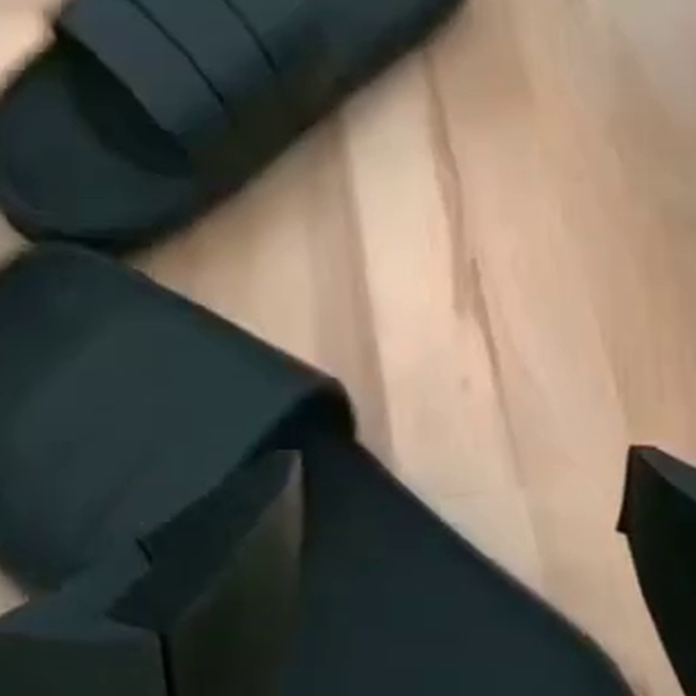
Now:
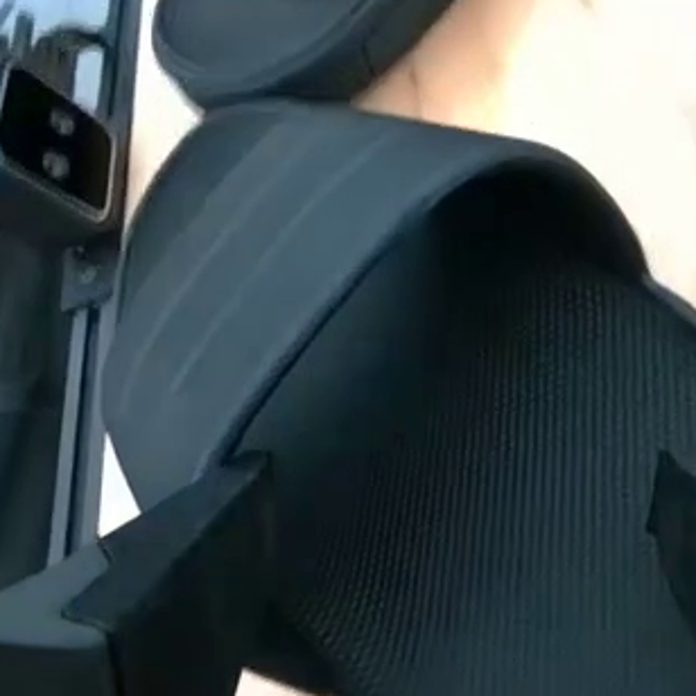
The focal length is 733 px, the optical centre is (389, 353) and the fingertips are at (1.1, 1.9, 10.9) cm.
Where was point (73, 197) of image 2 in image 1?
out of view
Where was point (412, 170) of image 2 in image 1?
[259, 392]
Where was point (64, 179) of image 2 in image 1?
out of view
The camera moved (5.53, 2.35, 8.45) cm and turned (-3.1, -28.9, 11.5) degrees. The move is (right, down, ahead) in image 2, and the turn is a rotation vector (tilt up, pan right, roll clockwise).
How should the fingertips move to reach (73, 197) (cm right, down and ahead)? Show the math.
In image 1: out of view, so can't triangulate
Depth: about 23.1 cm
Right of the camera = (x - centre x) * depth / focal length = (73 - 389) * 23.1 / 733 = -10.0 cm
Down from the camera = (y - centre y) * depth / focal length = (197 - 353) * 23.1 / 733 = -4.9 cm
Offset = (right, down, depth) - fingertips = (-10.0, -4.9, 23.1) - (1.1, 1.9, 10.9) = (-11.1, -6.8, 12.2) cm
Is that point where the fingertips would close? no
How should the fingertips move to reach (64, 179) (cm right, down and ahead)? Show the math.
In image 1: out of view, so can't triangulate
Depth: about 23.0 cm
Right of the camera = (x - centre x) * depth / focal length = (64 - 389) * 23.0 / 733 = -10.2 cm
Down from the camera = (y - centre y) * depth / focal length = (179 - 353) * 23.0 / 733 = -5.5 cm
Offset = (right, down, depth) - fingertips = (-10.2, -5.5, 23.0) - (1.1, 1.9, 10.9) = (-11.3, -7.4, 12.1) cm
Is that point where the fingertips would close? no
